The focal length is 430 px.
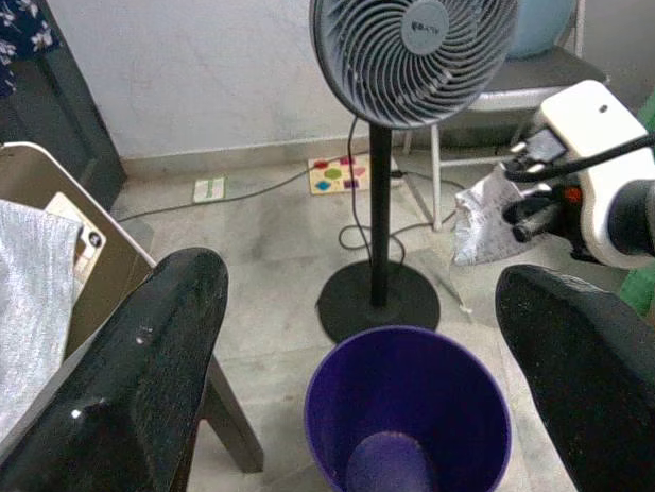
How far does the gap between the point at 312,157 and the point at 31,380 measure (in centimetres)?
133.6

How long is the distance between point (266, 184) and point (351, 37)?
0.917 m

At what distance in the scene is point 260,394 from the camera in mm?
914

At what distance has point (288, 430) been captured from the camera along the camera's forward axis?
33.93 inches

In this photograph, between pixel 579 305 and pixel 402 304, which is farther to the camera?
pixel 402 304

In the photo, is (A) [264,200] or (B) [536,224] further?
(A) [264,200]

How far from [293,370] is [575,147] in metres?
0.809

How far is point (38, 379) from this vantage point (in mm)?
202

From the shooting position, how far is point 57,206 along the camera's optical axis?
311mm

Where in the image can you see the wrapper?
[481,222]

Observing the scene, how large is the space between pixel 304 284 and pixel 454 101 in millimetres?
645

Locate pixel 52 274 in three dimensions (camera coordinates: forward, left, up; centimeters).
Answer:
(23.4, 14.8, -1.5)

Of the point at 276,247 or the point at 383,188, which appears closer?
the point at 383,188

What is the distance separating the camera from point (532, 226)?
0.278 metres

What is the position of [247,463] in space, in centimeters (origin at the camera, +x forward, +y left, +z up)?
(78.2, 14.4, -39.4)

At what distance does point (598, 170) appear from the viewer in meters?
0.237

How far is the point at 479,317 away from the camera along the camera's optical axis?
1.016 meters

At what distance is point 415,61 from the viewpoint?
0.548 metres
